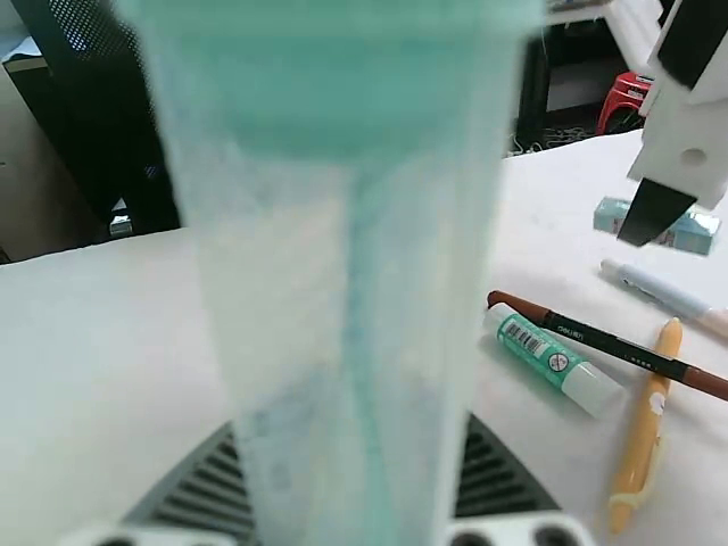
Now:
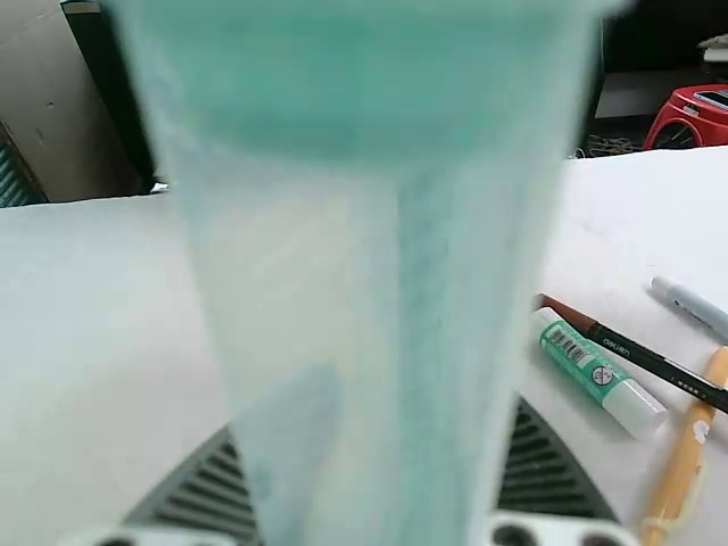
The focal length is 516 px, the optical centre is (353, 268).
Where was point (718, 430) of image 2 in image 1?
[673, 399]
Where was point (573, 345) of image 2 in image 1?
[528, 336]
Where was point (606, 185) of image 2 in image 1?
[549, 178]
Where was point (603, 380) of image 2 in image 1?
[559, 366]
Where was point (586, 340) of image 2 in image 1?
[540, 330]
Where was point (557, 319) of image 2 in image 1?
[512, 312]
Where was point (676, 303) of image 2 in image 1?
[625, 281]
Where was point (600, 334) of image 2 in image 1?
[553, 322]
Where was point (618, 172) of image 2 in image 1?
[558, 163]
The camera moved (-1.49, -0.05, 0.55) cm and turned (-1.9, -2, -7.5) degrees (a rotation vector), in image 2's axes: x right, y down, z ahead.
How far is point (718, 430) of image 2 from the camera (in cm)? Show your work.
Same point in image 1: (673, 399)
Lens distortion: small
With the camera's turn undone = (673, 399) rotated by (1.9, 2, 7.5) degrees = (676, 426)
Parallax in x = 676 − 718 = -42 px
Pixels from centre = 676 − 353 = 323 px
Depth = (focal length × move right − pixels from centre × move ahead) ÷ parallax = (516 × (-1.49) − 323 × 0.55) ÷ (-42) = (-768.84 − 177.65) ÷ (-42) = -946.49 ÷ (-42) = 22.5 cm
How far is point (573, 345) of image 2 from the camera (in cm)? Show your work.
Same point in image 1: (528, 336)
Lens distortion: small
With the camera's turn undone = (528, 336) rotated by (1.9, 2, 7.5) degrees = (538, 343)
Parallax in x = 538 − 573 = -35 px
Pixels from centre = 538 − 353 = 185 px
Depth = (focal length × move right − pixels from centre × move ahead) ÷ parallax = (516 × (-1.49) − 185 × 0.55) ÷ (-35) = (-768.84 − 101.75) ÷ (-35) = -870.59 ÷ (-35) = 24.9 cm
